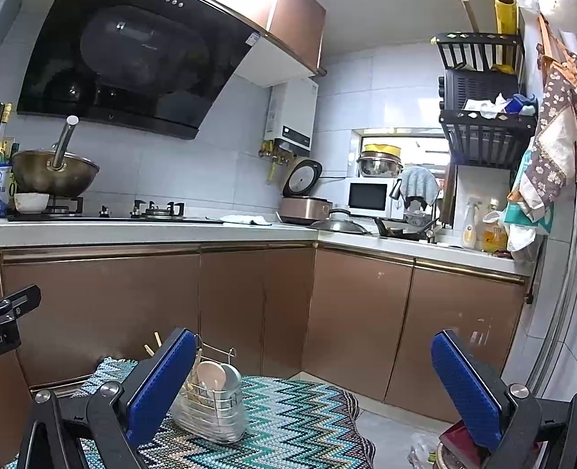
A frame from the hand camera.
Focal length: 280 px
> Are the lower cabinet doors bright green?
No, the lower cabinet doors are brown.
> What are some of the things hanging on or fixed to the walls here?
Range hood, water heater, black baskets, patterned apron
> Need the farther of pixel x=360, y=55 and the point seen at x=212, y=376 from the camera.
It's pixel x=360, y=55.
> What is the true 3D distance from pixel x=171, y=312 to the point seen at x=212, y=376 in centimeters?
Roughly 38.5 cm.
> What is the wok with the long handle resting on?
The gas stove
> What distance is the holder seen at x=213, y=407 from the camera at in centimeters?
Somewhere near 36.1 cm.
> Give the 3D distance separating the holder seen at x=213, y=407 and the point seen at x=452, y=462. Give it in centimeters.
About 64.0 cm apart.
